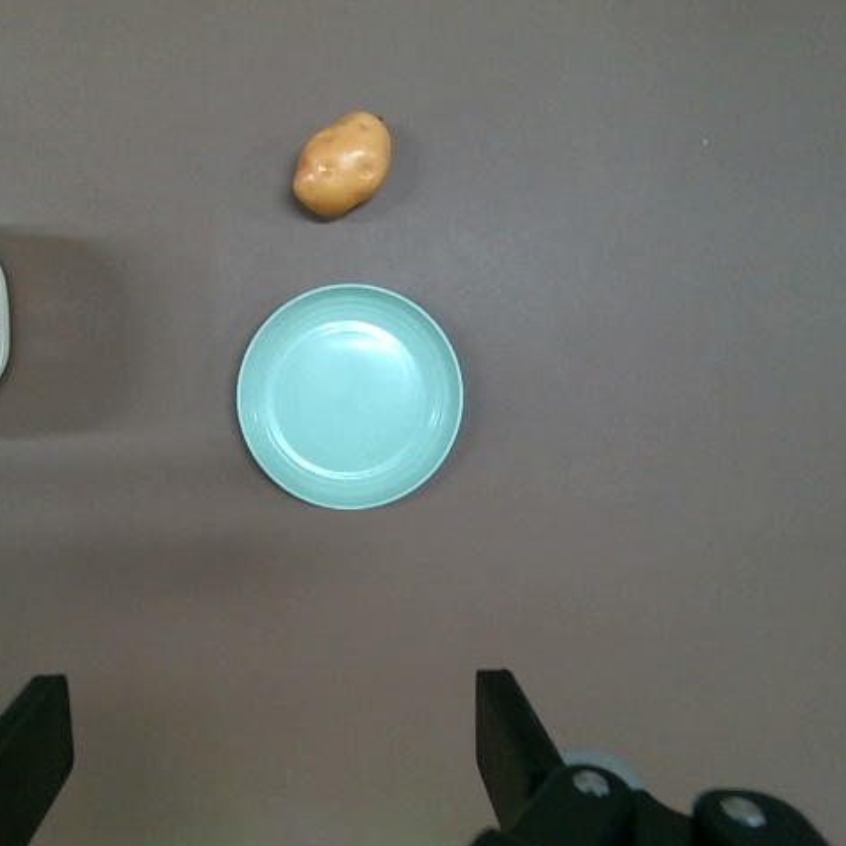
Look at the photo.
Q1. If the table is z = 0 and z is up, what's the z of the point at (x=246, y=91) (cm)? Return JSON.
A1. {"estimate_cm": 0.0}

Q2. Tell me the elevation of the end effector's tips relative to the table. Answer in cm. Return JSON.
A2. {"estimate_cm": 47.9}

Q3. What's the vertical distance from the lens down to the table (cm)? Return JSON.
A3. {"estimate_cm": 62.7}

